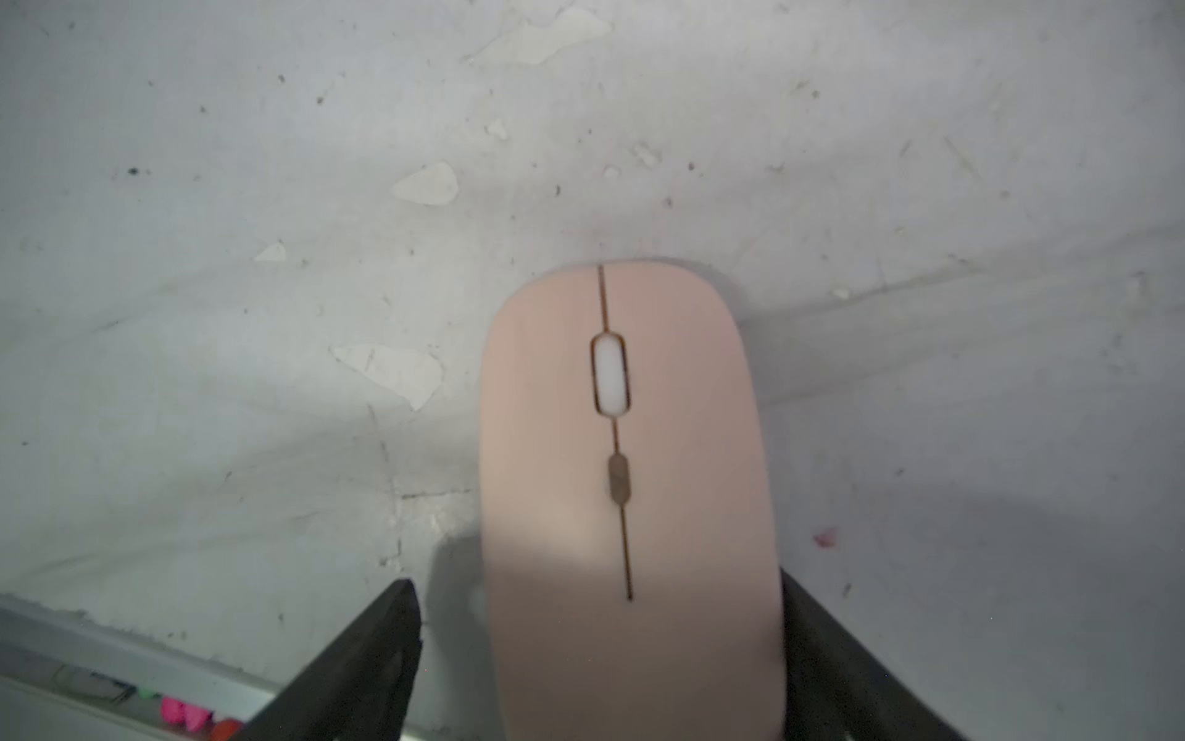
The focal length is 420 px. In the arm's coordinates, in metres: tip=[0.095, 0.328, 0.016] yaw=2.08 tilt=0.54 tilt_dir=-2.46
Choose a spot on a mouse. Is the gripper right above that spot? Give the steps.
Mouse: pixel (631, 577)
Spot straight below the gripper: (588, 603)
Error right in the image ≈ 0.009 m
Error up in the image ≈ 0.012 m
Image right, in the arm's axes = (cos(yaw), sin(yaw)) = (cos(2.08), sin(2.08)) = (-0.487, 0.873)
Image up, in the arm's axes = (-sin(yaw), cos(yaw)) = (-0.873, -0.487)
Move = error right * image right + error up * image up = 0.009 * (-0.487, 0.873) + 0.012 * (-0.873, -0.487) = (-0.015, 0.002) m
Goal = tip + move = (0.095, 0.328) + (-0.015, 0.002) = (0.080, 0.330) m
Length of the move = sqrt((-0.015)^2 + 0.002^2) = 0.015 m
Lined up (within 0.02 m)? 0.015 < 0.02, so yes
